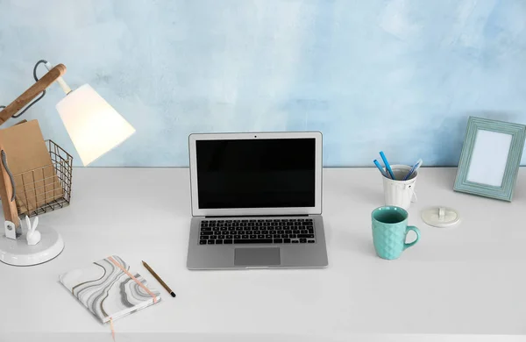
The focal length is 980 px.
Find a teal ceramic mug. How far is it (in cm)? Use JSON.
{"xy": [391, 231], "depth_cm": 218.8}
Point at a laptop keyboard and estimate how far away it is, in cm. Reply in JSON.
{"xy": [257, 231], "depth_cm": 232.6}
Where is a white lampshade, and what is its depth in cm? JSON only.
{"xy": [92, 123], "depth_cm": 216.0}
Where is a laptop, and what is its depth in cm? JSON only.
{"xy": [257, 201], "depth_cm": 238.8}
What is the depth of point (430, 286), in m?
2.133
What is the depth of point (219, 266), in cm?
220.6
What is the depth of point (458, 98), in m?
2.580
